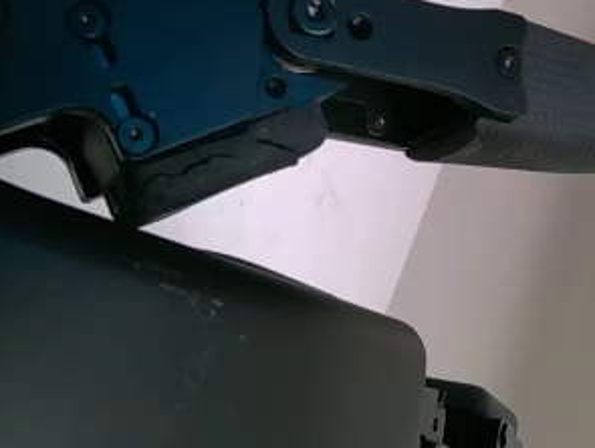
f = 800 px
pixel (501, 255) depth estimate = 0.75 m
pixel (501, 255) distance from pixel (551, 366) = 0.11 m
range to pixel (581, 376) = 0.70 m
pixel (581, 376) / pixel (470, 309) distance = 0.11 m
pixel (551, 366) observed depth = 0.71 m
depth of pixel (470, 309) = 0.74 m
